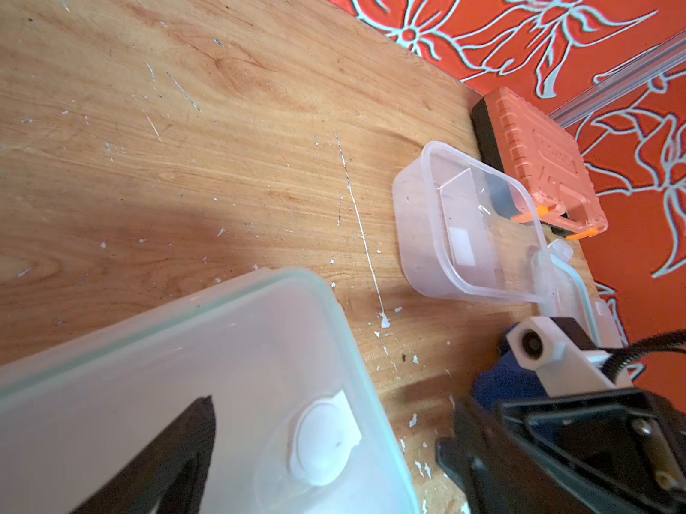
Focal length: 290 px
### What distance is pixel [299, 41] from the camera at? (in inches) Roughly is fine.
12 inches.

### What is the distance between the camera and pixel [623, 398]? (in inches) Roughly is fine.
7 inches.

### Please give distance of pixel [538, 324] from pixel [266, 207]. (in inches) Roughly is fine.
9 inches.

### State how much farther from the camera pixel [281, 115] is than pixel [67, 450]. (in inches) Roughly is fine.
5 inches.

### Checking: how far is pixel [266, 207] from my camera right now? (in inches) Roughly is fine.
9 inches.

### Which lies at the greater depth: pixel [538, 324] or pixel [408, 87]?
Pixel [408, 87].

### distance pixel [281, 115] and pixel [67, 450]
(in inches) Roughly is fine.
10 inches.

